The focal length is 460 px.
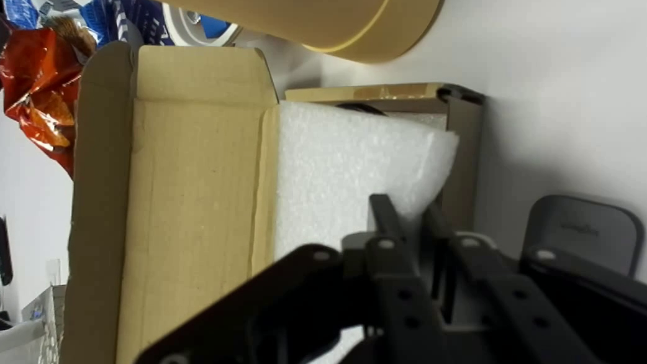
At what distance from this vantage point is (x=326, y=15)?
233 mm

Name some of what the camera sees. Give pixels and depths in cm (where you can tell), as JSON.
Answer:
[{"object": "lid", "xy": [195, 184], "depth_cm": 32.9}, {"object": "cardboard box", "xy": [464, 149]}]

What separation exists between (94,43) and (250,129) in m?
0.233

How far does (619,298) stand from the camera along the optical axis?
10.4cm

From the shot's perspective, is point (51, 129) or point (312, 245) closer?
point (312, 245)

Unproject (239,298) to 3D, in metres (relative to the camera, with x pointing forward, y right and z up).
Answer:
(0.103, -0.019, -0.026)

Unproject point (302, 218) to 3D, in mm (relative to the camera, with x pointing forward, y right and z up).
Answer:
(213, -10, -17)

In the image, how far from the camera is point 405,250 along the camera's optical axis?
0.413ft

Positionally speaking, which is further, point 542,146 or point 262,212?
point 262,212

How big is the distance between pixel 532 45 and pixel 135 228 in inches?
11.52

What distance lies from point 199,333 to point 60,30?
1.516 feet

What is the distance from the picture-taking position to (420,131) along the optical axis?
6.70 inches

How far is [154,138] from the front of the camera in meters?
0.338

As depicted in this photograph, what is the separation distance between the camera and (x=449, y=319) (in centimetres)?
12.9

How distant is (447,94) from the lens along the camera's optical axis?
22.8 cm

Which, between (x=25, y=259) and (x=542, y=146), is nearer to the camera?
(x=542, y=146)

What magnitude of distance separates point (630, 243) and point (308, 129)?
149 mm

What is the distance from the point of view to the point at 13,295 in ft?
3.343
